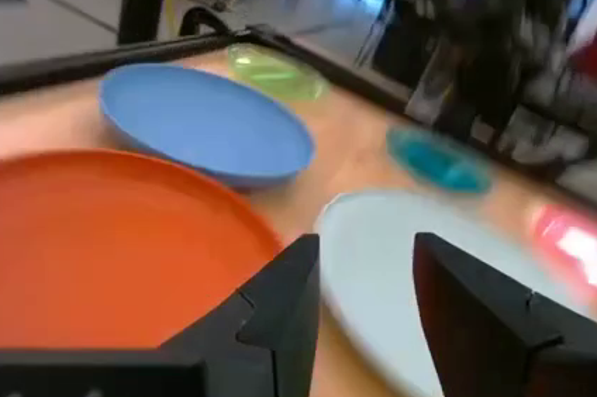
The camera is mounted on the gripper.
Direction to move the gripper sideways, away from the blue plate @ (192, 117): right.
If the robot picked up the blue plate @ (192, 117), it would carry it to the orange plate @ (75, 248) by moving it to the left in the frame.
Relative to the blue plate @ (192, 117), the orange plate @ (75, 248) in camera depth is closer.
